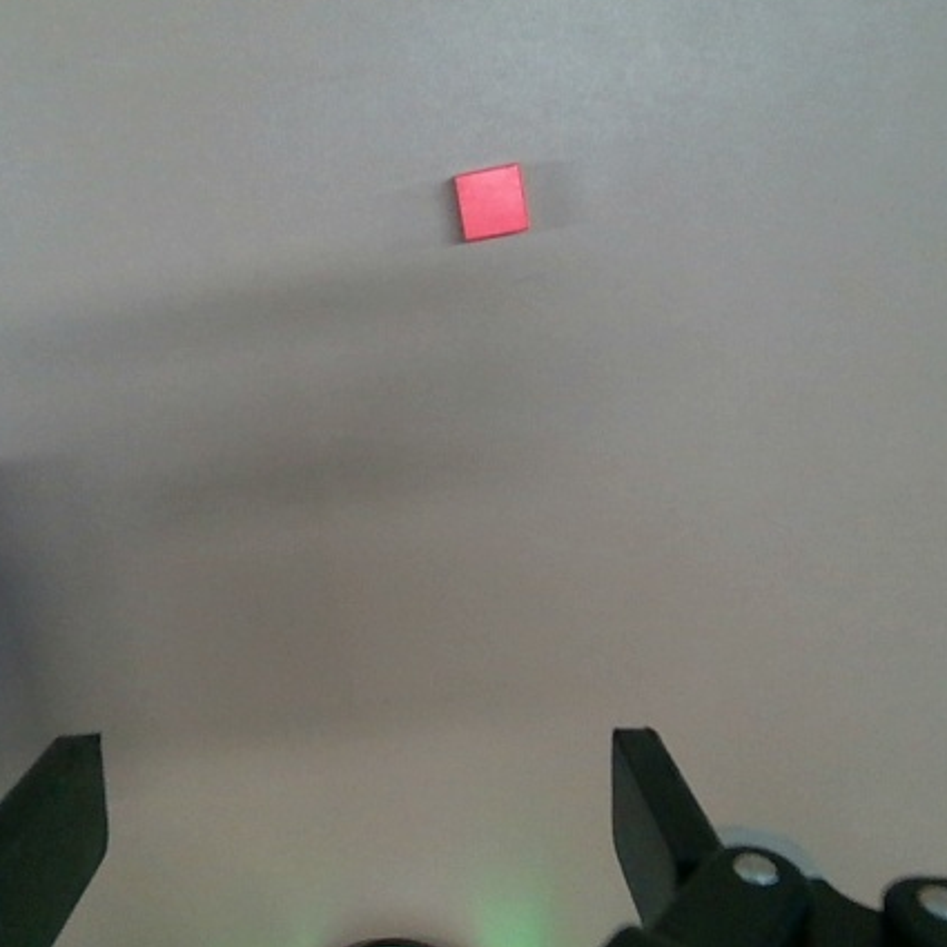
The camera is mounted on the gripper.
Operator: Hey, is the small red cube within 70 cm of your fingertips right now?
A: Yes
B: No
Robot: A
